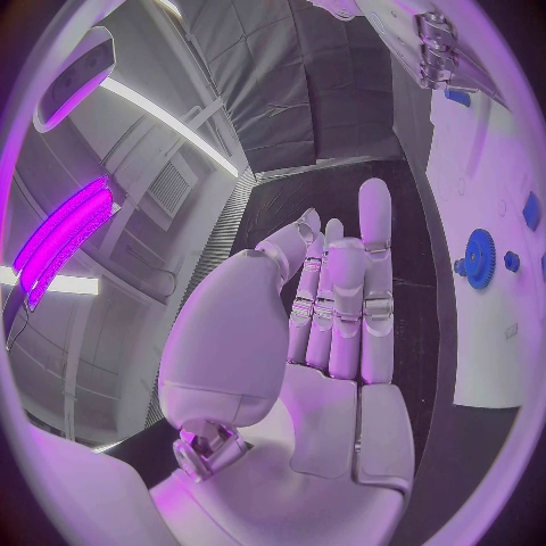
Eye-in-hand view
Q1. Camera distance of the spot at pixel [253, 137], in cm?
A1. 116.1 cm

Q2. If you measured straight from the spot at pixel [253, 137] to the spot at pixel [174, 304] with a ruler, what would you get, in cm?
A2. 152.2 cm

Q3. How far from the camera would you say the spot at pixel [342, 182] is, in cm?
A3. 101.9 cm

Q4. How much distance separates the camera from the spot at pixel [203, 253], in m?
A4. 1.433 m

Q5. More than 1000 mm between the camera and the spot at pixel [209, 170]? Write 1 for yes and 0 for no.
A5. 1

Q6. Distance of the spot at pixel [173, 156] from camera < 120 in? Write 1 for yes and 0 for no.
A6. 1

